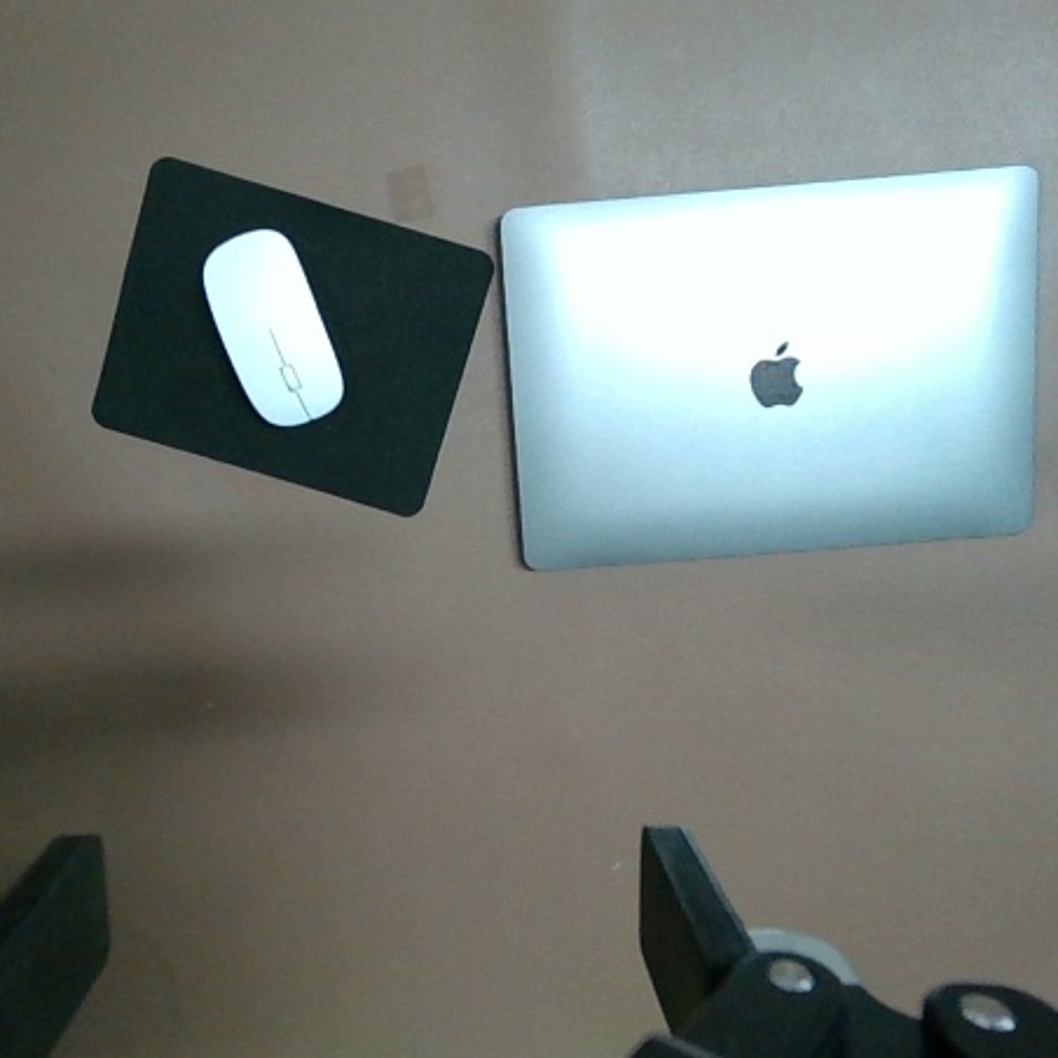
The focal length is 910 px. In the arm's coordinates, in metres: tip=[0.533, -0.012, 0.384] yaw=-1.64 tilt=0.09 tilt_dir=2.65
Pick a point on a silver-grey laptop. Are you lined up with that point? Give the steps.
Silver-grey laptop: pixel (780, 368)
Going straight down, the gripper lands at: (443, 500)
Error right in the picture ≈ 0.196 m
Error up in the picture ≈ 0.076 m
Picture right, in the arm's axes = (cos(yaw), sin(yaw)) = (cos(-1.64), sin(-1.64)) = (-0.069, -0.998)
Picture up, in the arm's axes = (-sin(yaw), cos(yaw)) = (0.998, -0.069)
Move = error right × picture right + error up × picture up = 0.196 × (-0.069, -0.998) + 0.076 × (0.998, -0.069) = (0.062, -0.201) m
New position = tip + move = (0.533, -0.012) + (0.062, -0.201) = (0.595, -0.213) m
Distance to move = √(0.062² + (-0.201)²) = 0.210 m
Lined up (within 0.02 m)? 0.210 ≥ 0.02, so no
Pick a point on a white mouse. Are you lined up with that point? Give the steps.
White mouse: pixel (265, 310)
Going straight down, the gripper lands at: (443, 500)
Error right in the picture ≈ -0.097 m
Error up in the picture ≈ 0.114 m
Picture right, in the arm's axes = (cos(yaw), sin(yaw)) = (cos(-1.64), sin(-1.64)) = (-0.069, -0.998)
Picture up, in the arm's axes = (-sin(yaw), cos(yaw)) = (0.998, -0.069)
Move = error right × picture right + error up × picture up = -0.097 × (-0.069, -0.998) + 0.114 × (0.998, -0.069) = (0.120, 0.089) m
New position = tip + move = (0.533, -0.012) + (0.120, 0.089) = (0.653, 0.077) m
Distance to move = √(0.120² + 0.089²) = 0.149 m
Lined up (within 0.02 m)? 0.149 ≥ 0.02, so no
